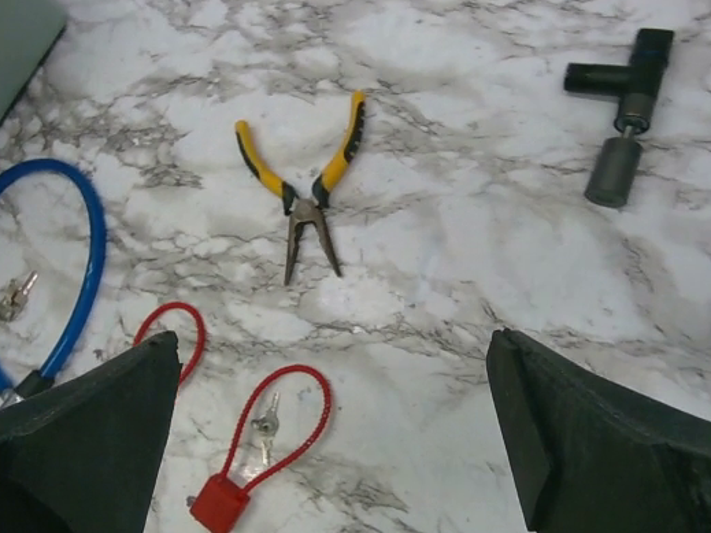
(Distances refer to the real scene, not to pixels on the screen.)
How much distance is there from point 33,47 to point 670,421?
2.089 ft

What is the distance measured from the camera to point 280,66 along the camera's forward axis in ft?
1.552

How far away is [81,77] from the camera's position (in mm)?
539

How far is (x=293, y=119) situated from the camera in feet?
1.501

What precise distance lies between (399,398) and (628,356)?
0.156m

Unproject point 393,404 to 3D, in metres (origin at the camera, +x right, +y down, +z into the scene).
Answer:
(0.028, 0.100, 0.385)

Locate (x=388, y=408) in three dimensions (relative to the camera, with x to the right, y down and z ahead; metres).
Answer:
(0.024, 0.103, 0.386)

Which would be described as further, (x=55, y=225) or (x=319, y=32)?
(x=55, y=225)

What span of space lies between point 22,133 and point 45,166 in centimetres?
6.1

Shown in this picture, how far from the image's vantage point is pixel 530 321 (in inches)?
14.58

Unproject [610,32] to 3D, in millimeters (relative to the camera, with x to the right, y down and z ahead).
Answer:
(189, -174, 396)

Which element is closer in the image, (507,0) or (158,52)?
(507,0)

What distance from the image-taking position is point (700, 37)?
0.377 metres

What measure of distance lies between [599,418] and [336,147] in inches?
15.03

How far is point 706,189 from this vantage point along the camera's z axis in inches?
13.99

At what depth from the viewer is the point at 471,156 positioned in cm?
40.7

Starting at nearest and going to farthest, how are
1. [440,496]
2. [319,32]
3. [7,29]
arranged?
[440,496], [319,32], [7,29]

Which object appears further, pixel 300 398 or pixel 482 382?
pixel 300 398

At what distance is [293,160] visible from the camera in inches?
17.69

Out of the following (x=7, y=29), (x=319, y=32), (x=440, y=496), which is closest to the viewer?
(x=440, y=496)

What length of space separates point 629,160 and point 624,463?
0.325m

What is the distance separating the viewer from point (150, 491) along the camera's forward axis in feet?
0.418

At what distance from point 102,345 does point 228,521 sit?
191 mm
